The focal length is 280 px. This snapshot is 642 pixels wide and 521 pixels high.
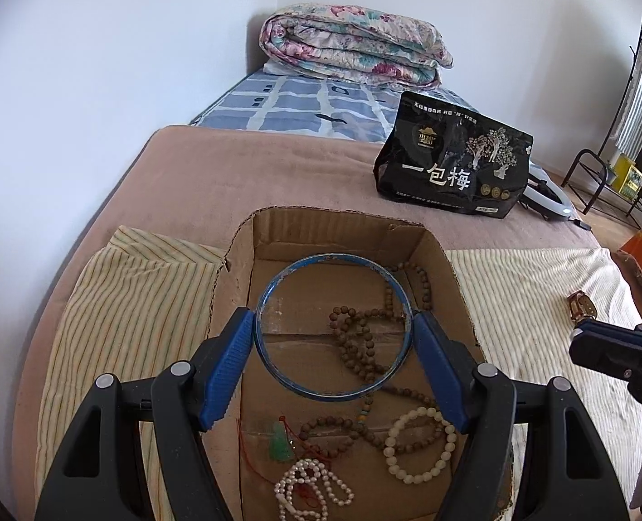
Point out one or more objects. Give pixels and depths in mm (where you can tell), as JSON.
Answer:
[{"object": "box", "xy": [439, 255], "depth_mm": 227}, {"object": "blue bangle", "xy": [333, 326]}]

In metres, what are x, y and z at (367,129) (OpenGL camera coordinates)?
(0.103, 0.289, -0.565)

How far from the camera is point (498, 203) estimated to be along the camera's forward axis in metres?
0.366

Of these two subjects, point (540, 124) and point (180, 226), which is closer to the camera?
point (180, 226)

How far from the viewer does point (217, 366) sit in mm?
80

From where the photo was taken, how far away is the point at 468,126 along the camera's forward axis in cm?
31.2

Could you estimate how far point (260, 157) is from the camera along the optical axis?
0.407 m

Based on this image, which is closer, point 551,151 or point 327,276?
point 327,276

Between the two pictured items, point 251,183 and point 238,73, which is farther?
point 238,73

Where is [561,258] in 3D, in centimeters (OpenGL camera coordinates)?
(40.8, -0.6, -34.7)

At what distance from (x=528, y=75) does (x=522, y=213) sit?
5.166ft

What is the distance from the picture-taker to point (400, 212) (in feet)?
1.183

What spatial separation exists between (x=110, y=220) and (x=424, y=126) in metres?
0.419

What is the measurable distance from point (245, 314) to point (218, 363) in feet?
0.107

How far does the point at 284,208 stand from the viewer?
231mm

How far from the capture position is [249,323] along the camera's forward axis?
112 mm

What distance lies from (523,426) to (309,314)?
0.236 meters

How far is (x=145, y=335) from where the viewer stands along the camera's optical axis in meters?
0.197
